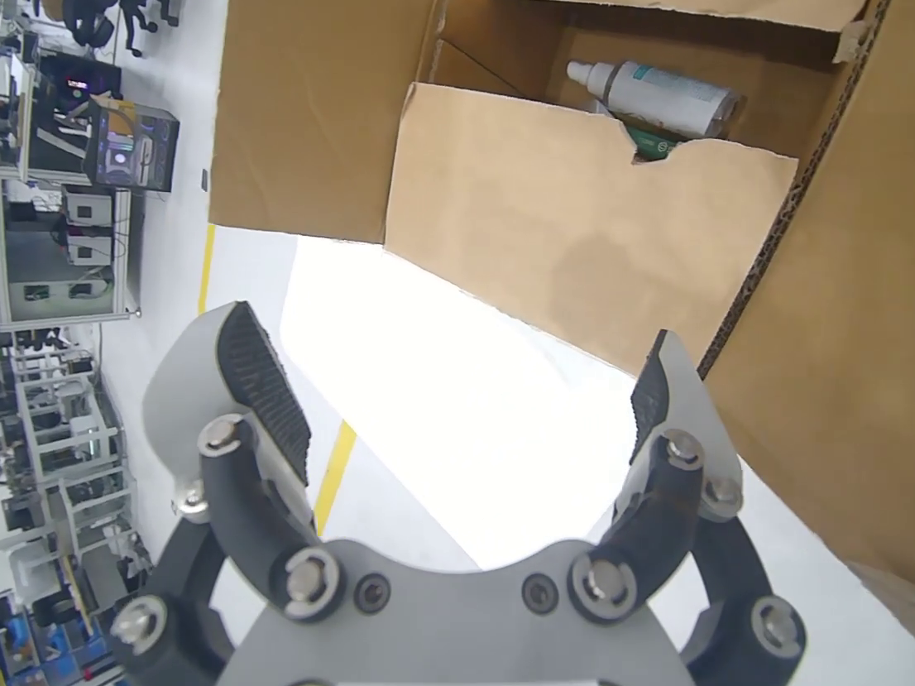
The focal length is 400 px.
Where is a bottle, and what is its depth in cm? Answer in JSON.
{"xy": [658, 94], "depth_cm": 29.9}
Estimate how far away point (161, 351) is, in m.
2.91
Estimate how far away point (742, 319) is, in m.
0.18
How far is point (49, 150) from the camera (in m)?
2.18
